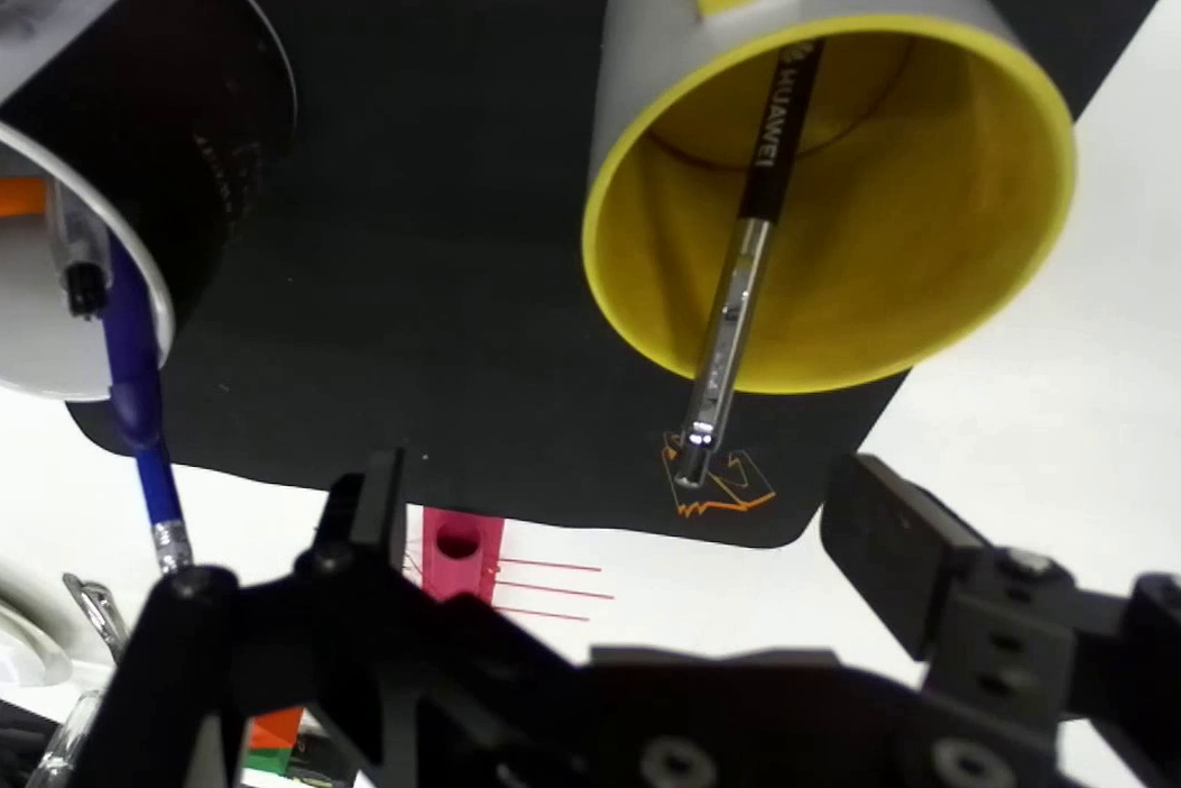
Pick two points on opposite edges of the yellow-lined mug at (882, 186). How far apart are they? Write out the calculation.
True size ≈ 8.3 cm
Edges: (591, 186), (1072, 186)
Size in pixels = 1072 - 591 = 481 px
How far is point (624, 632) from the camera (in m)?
0.511
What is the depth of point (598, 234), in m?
0.163
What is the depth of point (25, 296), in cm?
22.8
